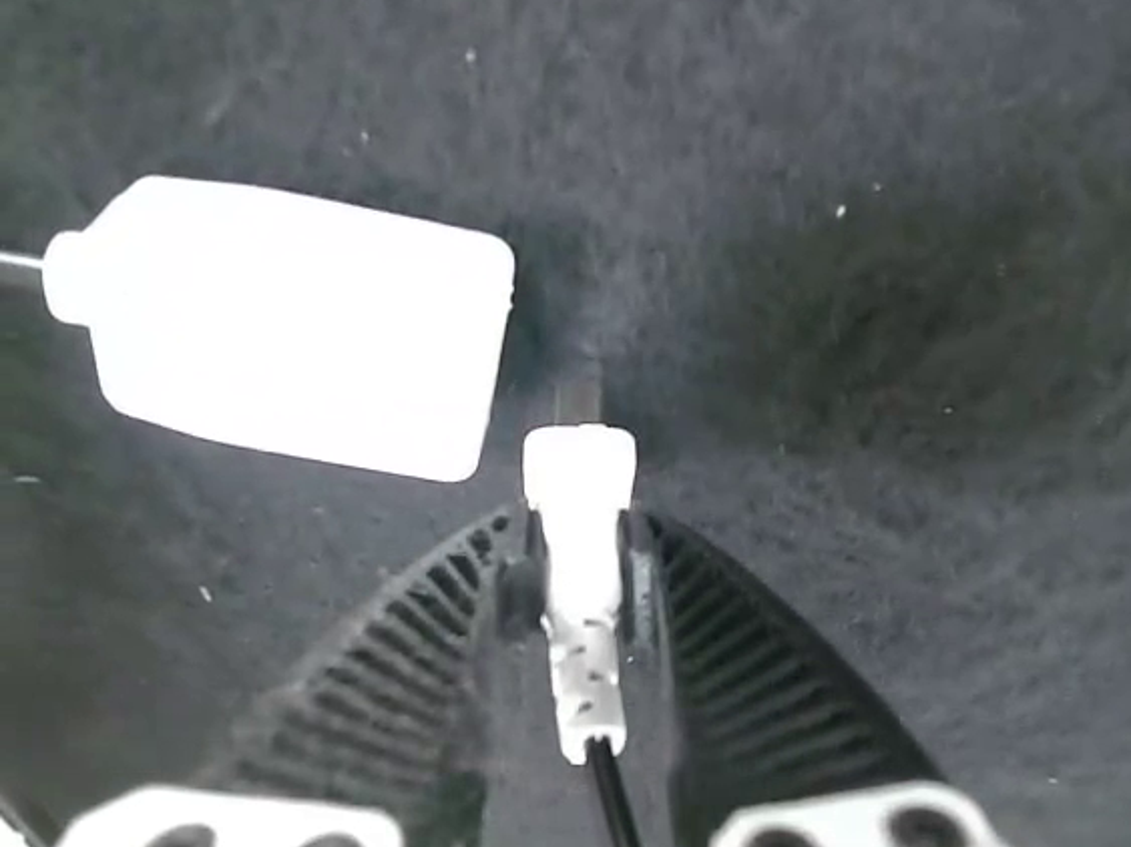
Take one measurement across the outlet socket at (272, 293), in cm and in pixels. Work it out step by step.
Actual span ≈ 3.3 cm
Opposite edges: (242, 445), (292, 193)
Span in pixels = √((292 - 242)² + (445 - 193)²) = 257 px
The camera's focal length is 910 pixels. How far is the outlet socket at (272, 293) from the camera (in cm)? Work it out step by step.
Depth = focal length · actual span / span in pixels = 910 · 3.3 / 257 = 11.7 cm
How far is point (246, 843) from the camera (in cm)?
7.3
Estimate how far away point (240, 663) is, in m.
0.181
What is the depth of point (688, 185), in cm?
11.2
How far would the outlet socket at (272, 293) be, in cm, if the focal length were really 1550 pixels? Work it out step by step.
Depth = focal length · actual span / span in pixels = 1550 · 3.3 / 257 = 19.9 cm
